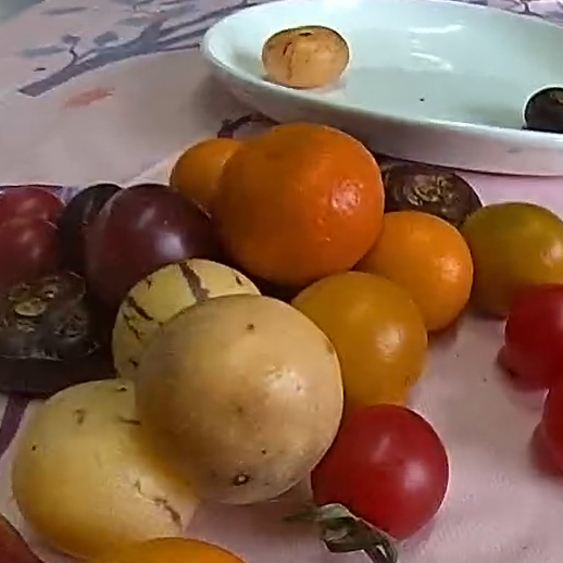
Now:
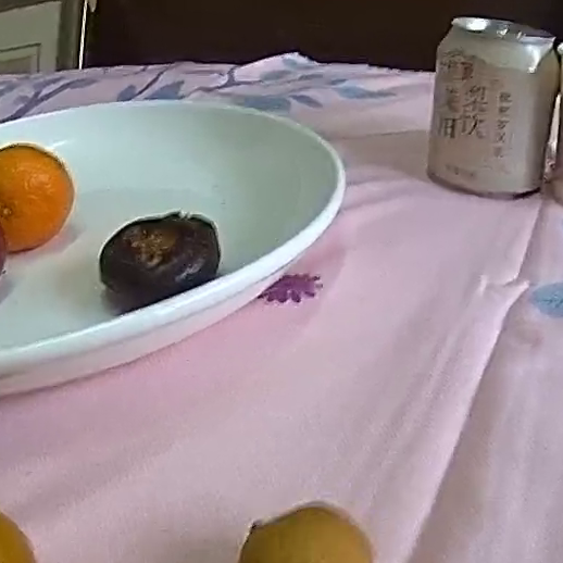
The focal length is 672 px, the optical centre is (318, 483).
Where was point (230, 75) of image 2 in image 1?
[524, 6]
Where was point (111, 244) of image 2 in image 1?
[538, 96]
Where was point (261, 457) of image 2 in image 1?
out of view
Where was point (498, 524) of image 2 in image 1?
out of view
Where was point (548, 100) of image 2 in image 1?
out of view
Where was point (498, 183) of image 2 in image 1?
out of view
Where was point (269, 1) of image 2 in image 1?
out of view
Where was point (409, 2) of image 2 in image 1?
out of view
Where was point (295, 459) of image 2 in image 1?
out of view
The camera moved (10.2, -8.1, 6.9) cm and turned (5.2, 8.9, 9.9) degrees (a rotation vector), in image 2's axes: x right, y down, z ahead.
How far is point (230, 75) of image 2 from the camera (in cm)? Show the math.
Same point in image 1: (524, 6)
Lens distortion: too large to triangulate
Estimated depth: about 44.1 cm
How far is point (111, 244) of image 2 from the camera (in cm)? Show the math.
Same point in image 1: (538, 96)
Lens distortion: too large to triangulate
Estimated depth: about 21.7 cm
